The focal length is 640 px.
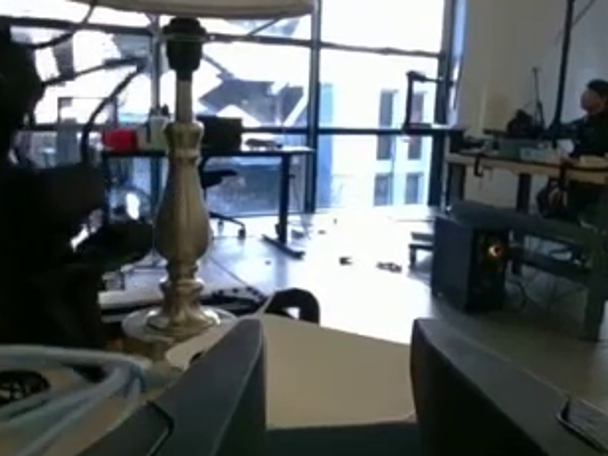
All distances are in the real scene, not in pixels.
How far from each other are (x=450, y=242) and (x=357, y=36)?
2.134m

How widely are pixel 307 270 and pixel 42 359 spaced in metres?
4.028

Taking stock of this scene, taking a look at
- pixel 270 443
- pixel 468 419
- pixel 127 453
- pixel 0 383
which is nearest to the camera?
pixel 127 453

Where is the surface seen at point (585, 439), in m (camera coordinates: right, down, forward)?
(0.030, 0.022, 0.068)

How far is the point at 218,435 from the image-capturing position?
67 mm

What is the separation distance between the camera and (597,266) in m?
3.479

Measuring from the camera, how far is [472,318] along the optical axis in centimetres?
364.6

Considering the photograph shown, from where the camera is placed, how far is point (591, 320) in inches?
137.30

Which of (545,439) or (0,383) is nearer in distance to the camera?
(545,439)

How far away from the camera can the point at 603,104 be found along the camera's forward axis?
12.743ft

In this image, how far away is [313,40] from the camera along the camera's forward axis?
5.188m

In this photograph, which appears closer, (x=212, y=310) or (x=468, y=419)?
(x=468, y=419)

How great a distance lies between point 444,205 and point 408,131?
1.078 metres

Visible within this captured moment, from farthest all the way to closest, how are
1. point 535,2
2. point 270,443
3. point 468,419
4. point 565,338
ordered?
point 535,2
point 565,338
point 270,443
point 468,419

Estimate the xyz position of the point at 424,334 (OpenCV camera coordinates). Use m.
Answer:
(0.020, 0.017, 0.105)

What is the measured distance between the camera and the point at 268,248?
4933 millimetres

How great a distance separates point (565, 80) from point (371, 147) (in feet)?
5.270

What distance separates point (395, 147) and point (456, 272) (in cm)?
171.9

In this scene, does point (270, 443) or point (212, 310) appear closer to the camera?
point (270, 443)

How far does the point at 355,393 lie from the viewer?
0.474 metres

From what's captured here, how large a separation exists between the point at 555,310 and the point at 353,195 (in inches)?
80.13

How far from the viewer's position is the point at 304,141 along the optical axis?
5.242 meters

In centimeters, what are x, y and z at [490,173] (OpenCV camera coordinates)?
(125.1, -36.4, 436.4)
